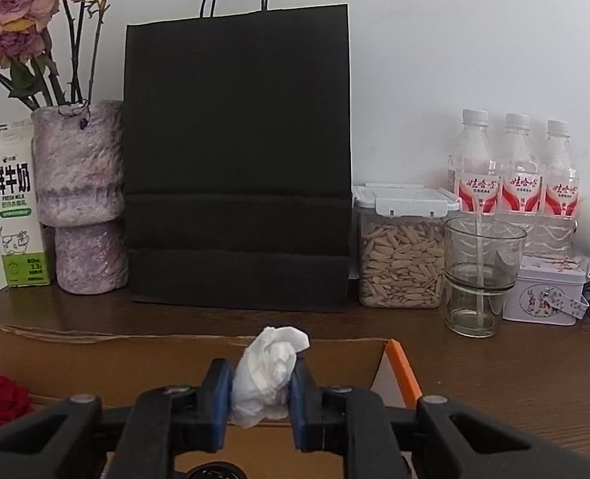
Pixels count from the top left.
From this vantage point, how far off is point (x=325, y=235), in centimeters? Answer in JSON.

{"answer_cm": 45.8}

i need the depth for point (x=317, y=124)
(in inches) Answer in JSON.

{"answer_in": 16.9}

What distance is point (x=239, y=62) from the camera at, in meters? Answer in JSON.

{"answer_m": 0.434}

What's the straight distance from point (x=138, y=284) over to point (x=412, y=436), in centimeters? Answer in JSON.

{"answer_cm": 46.0}

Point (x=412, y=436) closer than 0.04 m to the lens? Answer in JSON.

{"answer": false}

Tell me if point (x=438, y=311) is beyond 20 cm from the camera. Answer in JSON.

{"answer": true}

